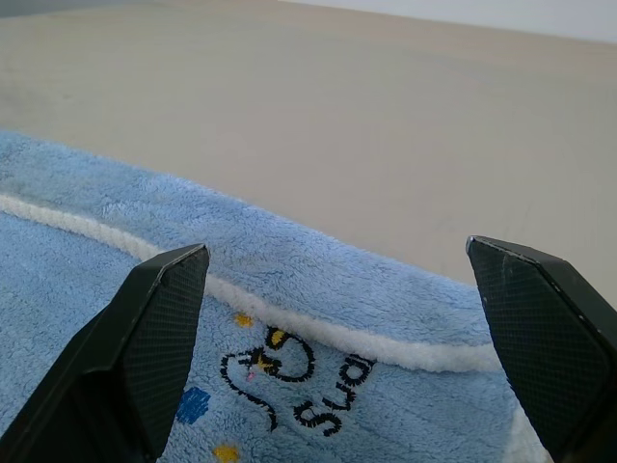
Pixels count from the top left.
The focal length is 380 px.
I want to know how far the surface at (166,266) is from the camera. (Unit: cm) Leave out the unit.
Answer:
7.8
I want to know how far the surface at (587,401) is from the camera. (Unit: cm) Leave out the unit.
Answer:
6.1
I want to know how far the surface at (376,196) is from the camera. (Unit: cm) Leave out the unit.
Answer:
19.8
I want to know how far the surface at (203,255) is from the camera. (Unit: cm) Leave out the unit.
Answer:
10.2
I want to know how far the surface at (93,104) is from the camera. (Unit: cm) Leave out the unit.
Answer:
31.5
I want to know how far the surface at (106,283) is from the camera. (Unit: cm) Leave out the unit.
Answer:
15.3
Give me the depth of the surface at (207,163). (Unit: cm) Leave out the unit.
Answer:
22.9
